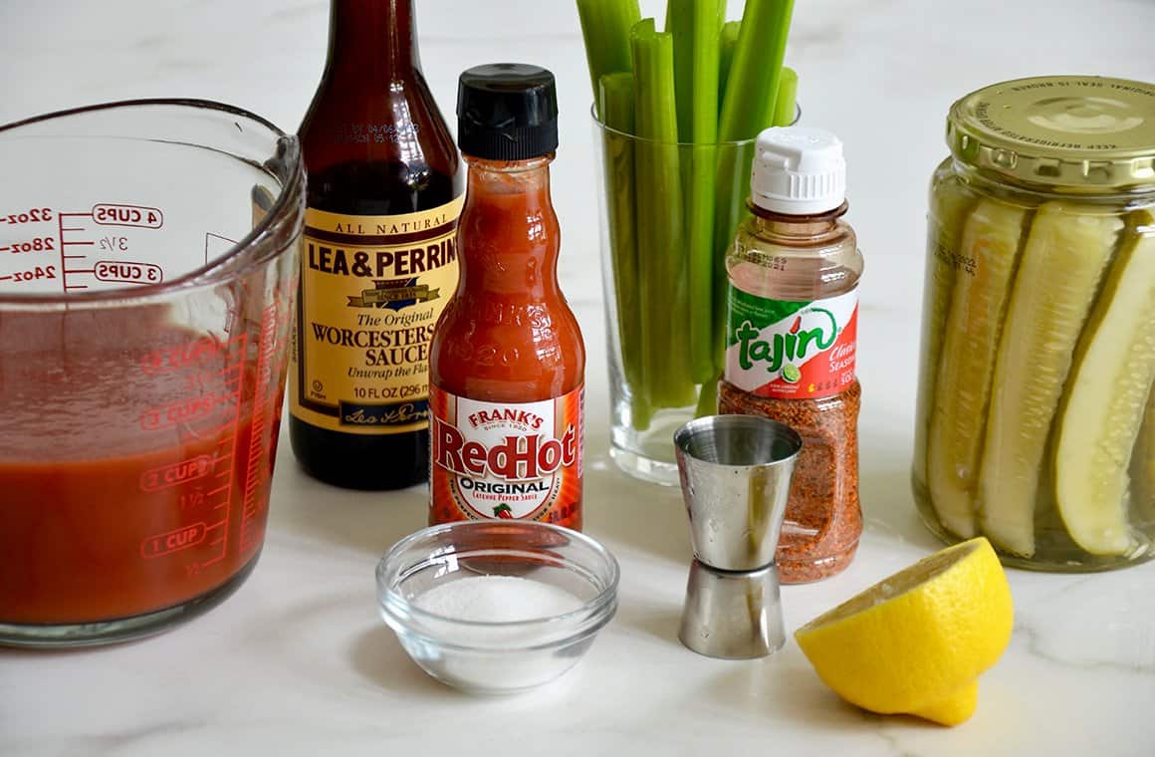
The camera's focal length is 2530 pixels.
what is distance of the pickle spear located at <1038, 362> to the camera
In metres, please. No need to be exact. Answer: Roughly 0.82 m
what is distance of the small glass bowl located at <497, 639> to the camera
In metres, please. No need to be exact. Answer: Roughly 0.76 m
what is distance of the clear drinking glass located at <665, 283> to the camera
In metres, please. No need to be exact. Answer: Roughly 0.88 m
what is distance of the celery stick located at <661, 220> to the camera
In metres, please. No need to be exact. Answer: Roughly 0.87 m
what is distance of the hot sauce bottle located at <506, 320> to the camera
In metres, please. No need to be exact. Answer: Roughly 0.81 m
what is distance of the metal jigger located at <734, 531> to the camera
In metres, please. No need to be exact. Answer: Roughly 0.78 m
